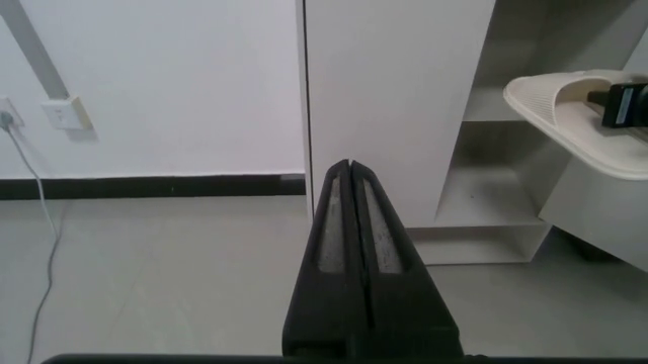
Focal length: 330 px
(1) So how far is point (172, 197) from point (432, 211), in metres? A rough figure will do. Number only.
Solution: 0.57
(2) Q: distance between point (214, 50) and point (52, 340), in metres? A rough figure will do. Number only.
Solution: 0.56
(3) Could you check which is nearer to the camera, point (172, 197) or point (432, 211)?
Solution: point (432, 211)
